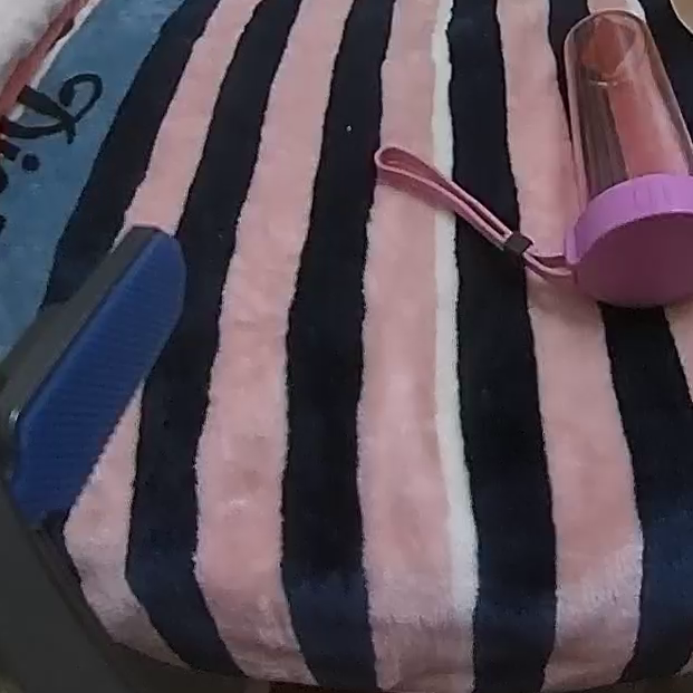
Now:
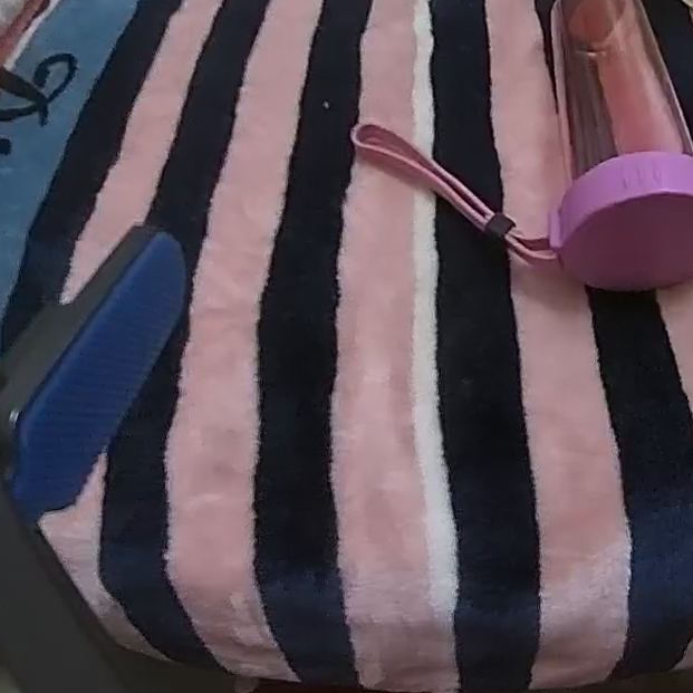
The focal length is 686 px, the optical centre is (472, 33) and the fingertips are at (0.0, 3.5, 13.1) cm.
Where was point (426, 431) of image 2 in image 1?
[448, 439]
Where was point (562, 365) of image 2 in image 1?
[577, 377]
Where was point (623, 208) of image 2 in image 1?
[635, 227]
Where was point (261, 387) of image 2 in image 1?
[289, 397]
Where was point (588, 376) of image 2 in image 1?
[602, 388]
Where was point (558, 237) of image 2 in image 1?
[574, 254]
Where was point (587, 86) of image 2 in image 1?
[599, 115]
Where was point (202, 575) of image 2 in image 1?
[230, 578]
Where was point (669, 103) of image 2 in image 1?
[677, 129]
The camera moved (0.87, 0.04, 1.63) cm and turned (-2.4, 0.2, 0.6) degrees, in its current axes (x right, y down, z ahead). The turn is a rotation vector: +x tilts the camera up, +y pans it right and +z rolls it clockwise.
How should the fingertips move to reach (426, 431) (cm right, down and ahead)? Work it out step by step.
Match in image 1: (448, 439)
Lens distortion: too large to triangulate
Depth ≈ 22.9 cm
Right of the camera ≈ -1.8 cm
Down from the camera ≈ 15.1 cm
Offset = (right, down, depth) − fingertips = (-1.8, 15.1, 22.9) − (0.0, 3.5, 13.1) = (-1.8, 11.6, 9.8) cm
Would closing now pinch that exact spot? no
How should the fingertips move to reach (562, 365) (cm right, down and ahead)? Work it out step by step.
Match in image 1: (577, 377)
Lens distortion: too large to triangulate
Depth ≈ 25.5 cm
Right of the camera ≈ 3.7 cm
Down from the camera ≈ 13.5 cm
Offset = (right, down, depth) − fingertips = (3.7, 13.5, 25.5) − (0.0, 3.5, 13.1) = (3.7, 10.0, 12.4) cm
Would closing now pinch that exact spot? no
